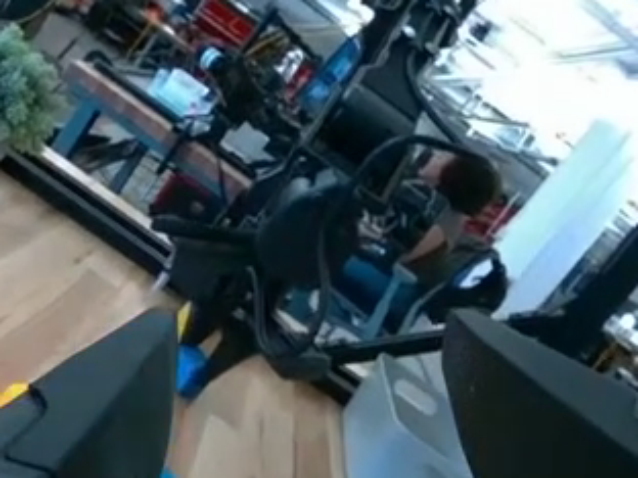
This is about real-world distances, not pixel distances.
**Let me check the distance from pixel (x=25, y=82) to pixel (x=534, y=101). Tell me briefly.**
15.6 feet or so.

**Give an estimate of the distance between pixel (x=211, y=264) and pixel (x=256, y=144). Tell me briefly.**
5.3 feet

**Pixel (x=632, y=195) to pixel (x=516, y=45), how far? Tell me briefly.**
4.3 feet or so.

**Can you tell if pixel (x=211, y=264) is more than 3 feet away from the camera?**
no

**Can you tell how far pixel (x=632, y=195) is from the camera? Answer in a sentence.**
I'd estimate 14.7 feet.

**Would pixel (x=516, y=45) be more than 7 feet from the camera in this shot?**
yes

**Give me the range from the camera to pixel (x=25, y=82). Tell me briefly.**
2.1 feet from the camera.

